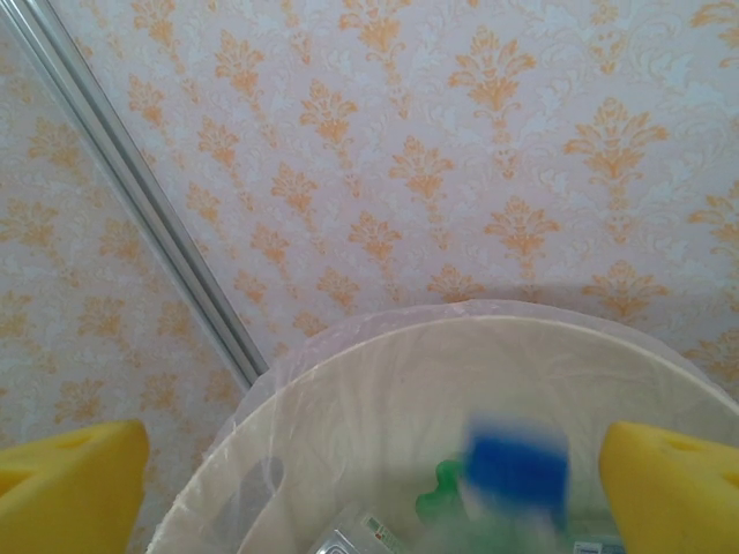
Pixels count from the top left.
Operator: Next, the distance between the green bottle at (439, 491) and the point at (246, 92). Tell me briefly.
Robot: Close to 366 mm.
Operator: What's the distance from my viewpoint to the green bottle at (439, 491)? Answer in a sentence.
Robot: It's 307 mm away.
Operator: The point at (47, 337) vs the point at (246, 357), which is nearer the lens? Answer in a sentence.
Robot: The point at (47, 337) is in front.
